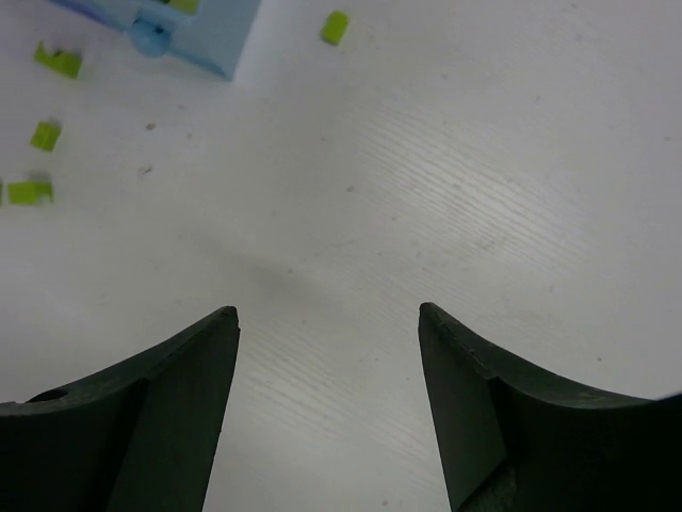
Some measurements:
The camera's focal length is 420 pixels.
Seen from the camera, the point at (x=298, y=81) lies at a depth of 25.7 cm.
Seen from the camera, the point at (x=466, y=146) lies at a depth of 26.2 cm.
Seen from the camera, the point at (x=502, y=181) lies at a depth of 26.5 cm.
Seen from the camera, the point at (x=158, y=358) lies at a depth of 9.5 cm.
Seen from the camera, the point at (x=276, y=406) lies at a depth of 27.4 cm.
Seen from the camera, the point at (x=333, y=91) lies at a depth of 25.8 cm.
